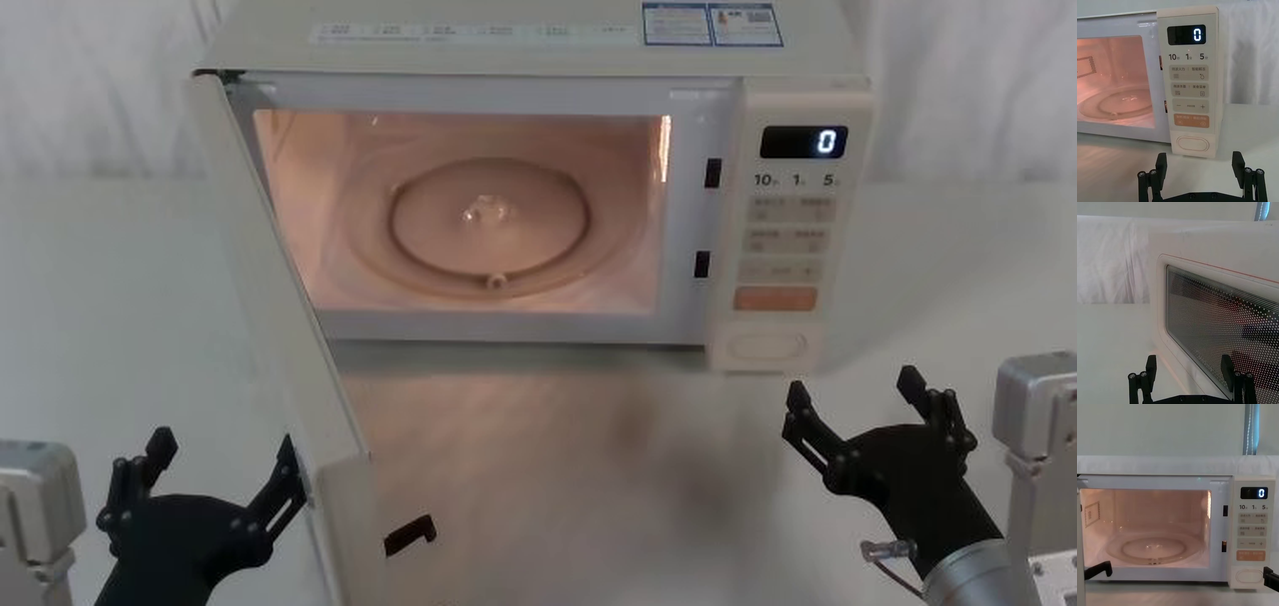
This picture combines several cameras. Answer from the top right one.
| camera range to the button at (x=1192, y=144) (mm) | 290 |
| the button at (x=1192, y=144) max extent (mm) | 57 |
